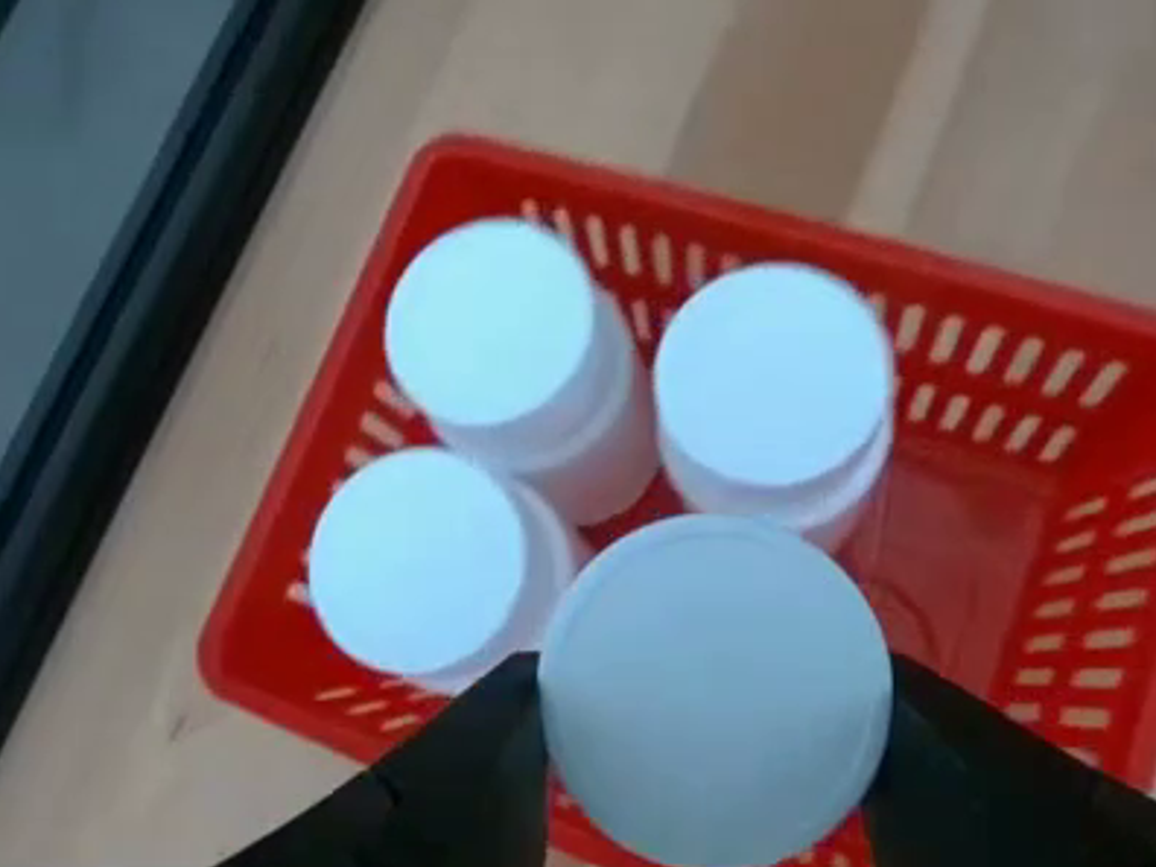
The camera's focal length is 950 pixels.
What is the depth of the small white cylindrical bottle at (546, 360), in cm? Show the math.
Real size ~ 3.4 cm
Opposite edges: (447, 441), (617, 303)
Apparent size = sqrt((617 - 447)**2 + (441 - 303)**2) = 219 px
Distance from the camera = focal length * real size / apparent size = 950 * 3.4 / 219 = 14.7 cm
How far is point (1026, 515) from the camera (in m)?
0.195
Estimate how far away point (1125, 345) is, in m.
0.148
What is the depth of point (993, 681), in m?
0.189
